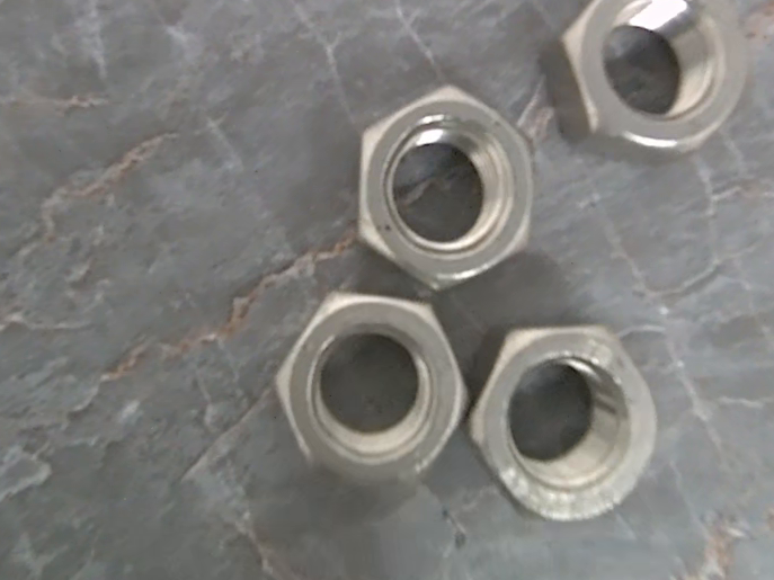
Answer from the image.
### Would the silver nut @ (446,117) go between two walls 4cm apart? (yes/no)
Yes.

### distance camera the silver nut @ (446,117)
10.1cm.

